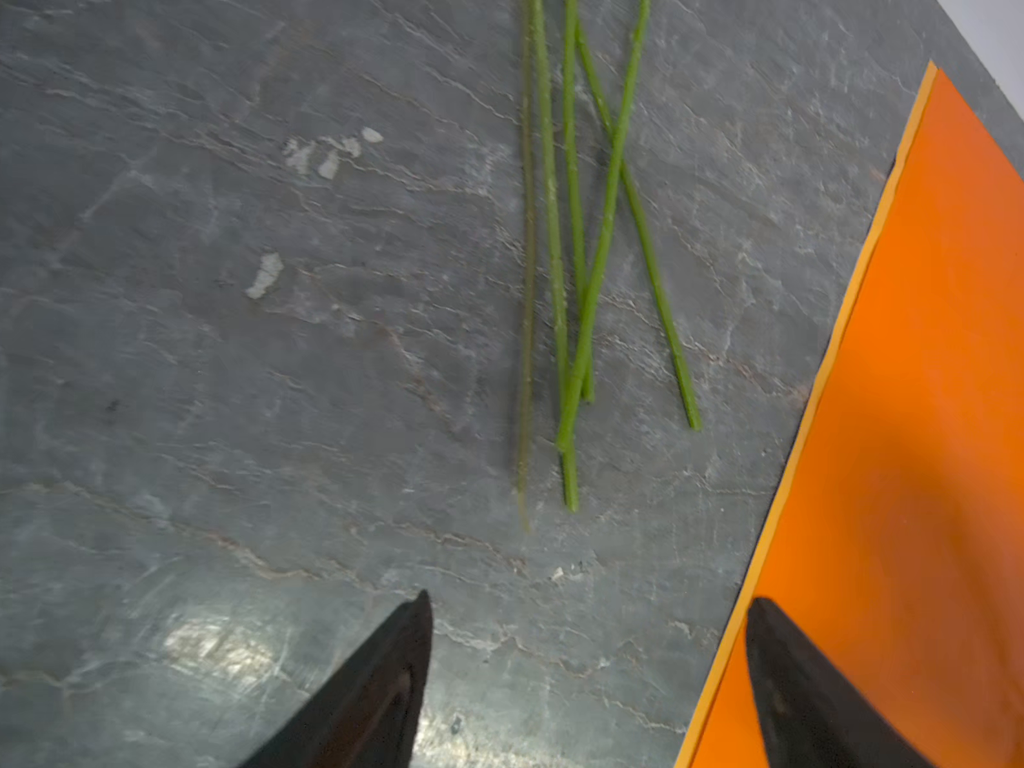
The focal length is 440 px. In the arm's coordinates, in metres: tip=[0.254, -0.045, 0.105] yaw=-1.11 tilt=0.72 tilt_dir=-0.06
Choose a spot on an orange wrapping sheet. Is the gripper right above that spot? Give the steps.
Orange wrapping sheet: at (957, 401)
Spot straight below the gripper: (479, 543)
Offset right in the image ~ 0.337 m
Offset up in the image ~ 0.066 m
Image right, in the arm's axes = (cos(yaw), sin(yaw)) = (cos(-1.11), sin(-1.11)) = (0.445, -0.896)
Image up, in the arm's axes = (-sin(yaw), cos(yaw)) = (0.896, 0.445)
Move = offset right * image right + offset up * image up = 0.337 * (0.445, -0.896) + 0.066 * (0.896, 0.445) = (0.209, -0.273) m
Target = tip + move = (0.254, -0.045) + (0.209, -0.273) = (0.463, -0.318) m
Distance to move = sqrt(0.209**2 + (-0.273)**2) = 0.344 m
Lined up (within 0.02 m)? 0.344 >= 0.02, so no
